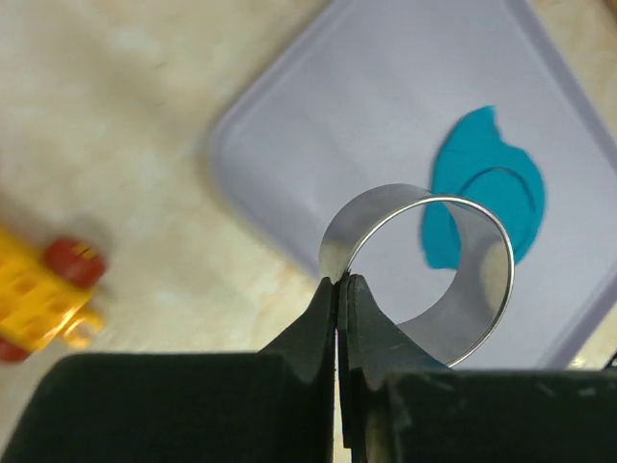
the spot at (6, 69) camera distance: 8.2 inches
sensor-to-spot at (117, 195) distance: 8.9 inches
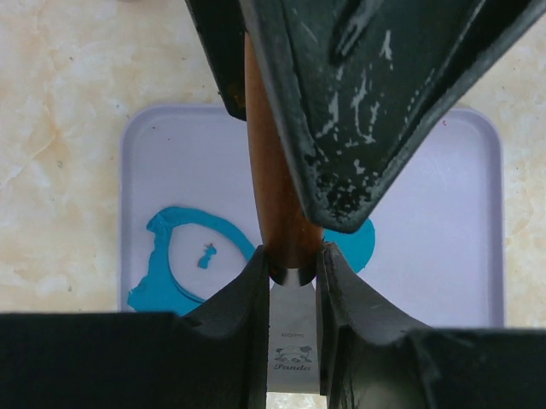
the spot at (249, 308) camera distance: 3.3 inches
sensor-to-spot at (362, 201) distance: 2.8 inches
